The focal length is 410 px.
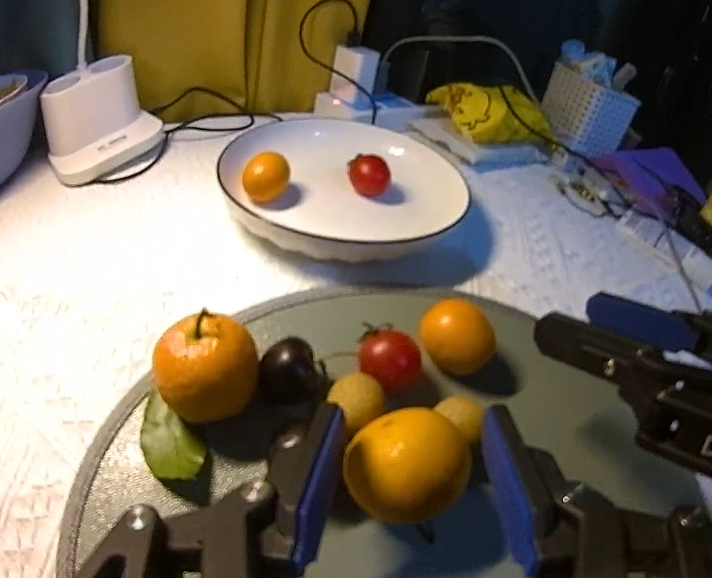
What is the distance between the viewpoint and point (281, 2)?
312 mm

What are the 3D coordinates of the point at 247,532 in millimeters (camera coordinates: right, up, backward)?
(-22, -45, -65)

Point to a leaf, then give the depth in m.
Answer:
(173, 443), 0.141 m

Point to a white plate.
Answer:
[441, 219]

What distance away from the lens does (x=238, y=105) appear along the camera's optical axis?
0.389 metres

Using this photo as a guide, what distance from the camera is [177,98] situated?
35.1cm

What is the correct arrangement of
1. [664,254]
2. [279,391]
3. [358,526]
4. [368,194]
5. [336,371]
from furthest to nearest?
[664,254]
[368,194]
[336,371]
[279,391]
[358,526]

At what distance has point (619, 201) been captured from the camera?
1.208ft

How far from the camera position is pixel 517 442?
0.091 meters

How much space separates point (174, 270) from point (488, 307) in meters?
0.186

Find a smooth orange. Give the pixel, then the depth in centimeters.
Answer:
(407,464), 11.4 centimeters

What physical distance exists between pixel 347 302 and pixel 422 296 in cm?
4.4

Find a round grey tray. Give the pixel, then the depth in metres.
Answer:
(111, 483), 0.125 metres

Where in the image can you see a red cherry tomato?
(387,357)

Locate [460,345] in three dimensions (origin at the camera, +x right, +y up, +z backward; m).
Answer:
(0.046, -0.025, -0.173)

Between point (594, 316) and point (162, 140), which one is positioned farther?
point (162, 140)

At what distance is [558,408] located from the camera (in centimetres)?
18.3

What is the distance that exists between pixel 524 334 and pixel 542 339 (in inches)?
3.10

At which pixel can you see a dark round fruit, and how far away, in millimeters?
[287, 368], 156 millimeters

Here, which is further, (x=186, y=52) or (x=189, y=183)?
(x=186, y=52)

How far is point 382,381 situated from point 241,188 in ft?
0.547

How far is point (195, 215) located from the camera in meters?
0.257

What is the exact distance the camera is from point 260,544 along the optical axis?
0.066 meters
